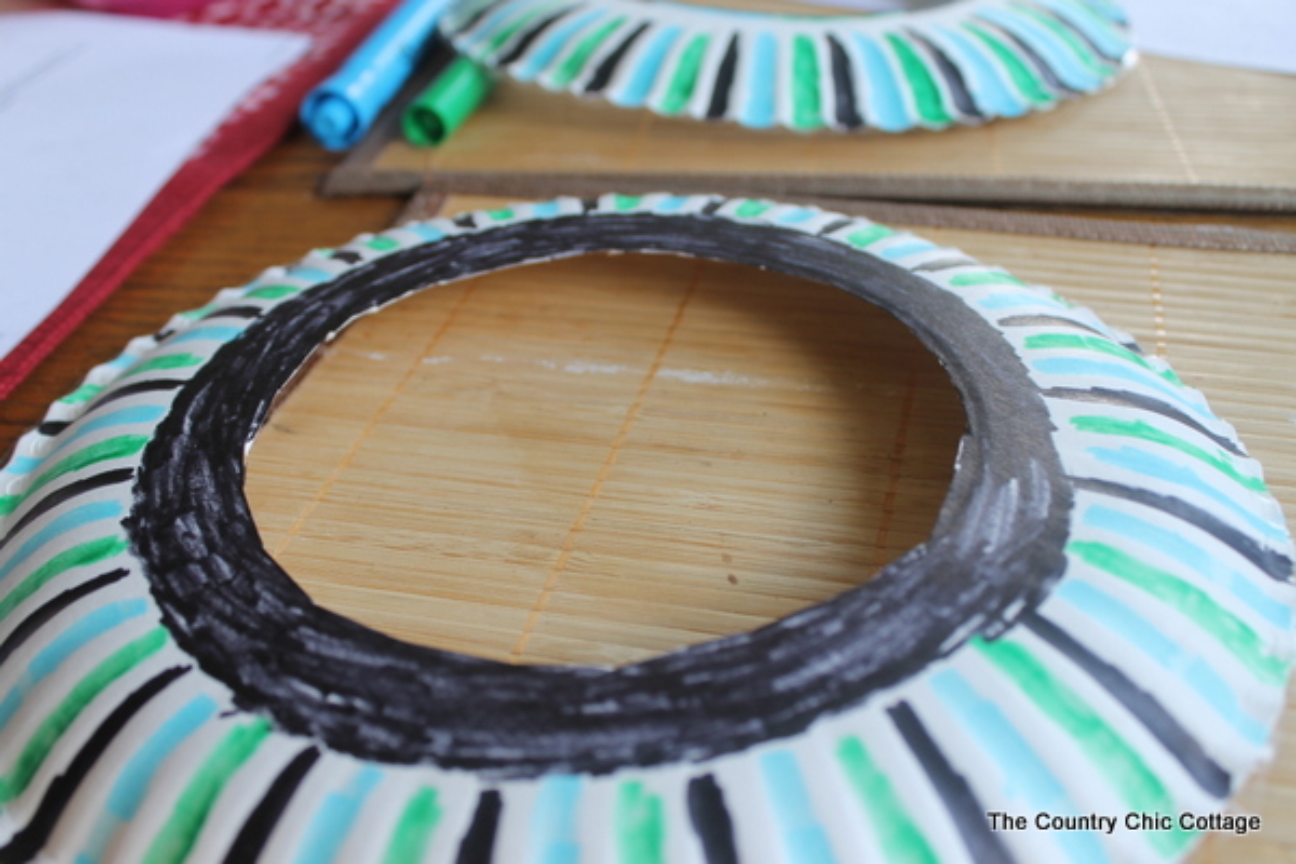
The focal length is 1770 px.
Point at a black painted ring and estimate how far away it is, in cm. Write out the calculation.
Location: (575, 700)
Edge pixels: (147, 571), (1068, 513)
Size in the image = sqrt((1068 - 147)^2 + (571 - 513)^2) = 923 px
Actual size ≈ 15.0 cm
Depth = focal length * actual size / size in the image = 1770 * 15.0 / 923 = 28.8 cm
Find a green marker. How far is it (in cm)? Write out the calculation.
Location: (446, 102)
Edge pixels: (409, 141), (480, 68)
Size in the image = sqrt((480 - 409)^2 + (141 - 68)^2) = 102 px
Actual size ≈ 3.0 cm
Depth = focal length * actual size / size in the image = 1770 * 3.0 / 102 = 52.1 cm
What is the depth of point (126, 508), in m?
0.32
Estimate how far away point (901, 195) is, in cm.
46.6
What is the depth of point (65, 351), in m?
0.43
